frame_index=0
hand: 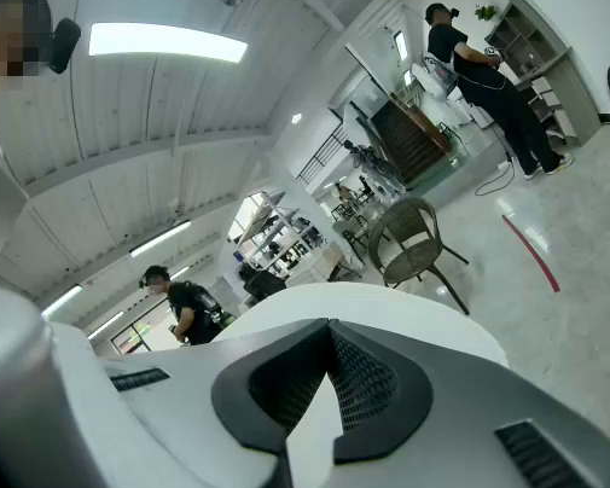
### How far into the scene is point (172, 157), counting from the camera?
The distance from the camera to point (172, 157) is 1.66 m.

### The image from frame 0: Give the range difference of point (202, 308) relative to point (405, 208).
Along the optical axis, point (202, 308) is offset behind point (405, 208) by 0.44 m.

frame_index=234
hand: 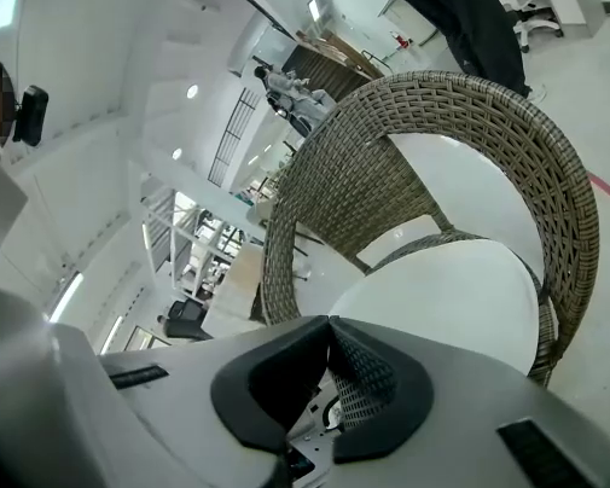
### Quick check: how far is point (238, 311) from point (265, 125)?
The distance from point (238, 311) to point (265, 125) is 5.98 m.

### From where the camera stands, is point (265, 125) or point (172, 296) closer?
Between point (265, 125) and point (172, 296), the one that comes first in depth is point (172, 296).

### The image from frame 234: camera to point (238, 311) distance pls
The distance from the camera to point (238, 311) is 1.04 m.

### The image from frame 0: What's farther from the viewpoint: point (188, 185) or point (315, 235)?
Of point (188, 185) and point (315, 235), the camera is farther from point (315, 235).

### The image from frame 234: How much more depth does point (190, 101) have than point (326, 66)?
The depth offset of point (190, 101) relative to point (326, 66) is 1.66 m.

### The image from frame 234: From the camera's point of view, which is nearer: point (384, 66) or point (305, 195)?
In the depth comparison of point (384, 66) and point (305, 195), the closer one is point (305, 195).

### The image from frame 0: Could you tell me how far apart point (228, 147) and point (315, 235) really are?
A string stretched from point (228, 147) to point (315, 235) would measure 2.06 m.

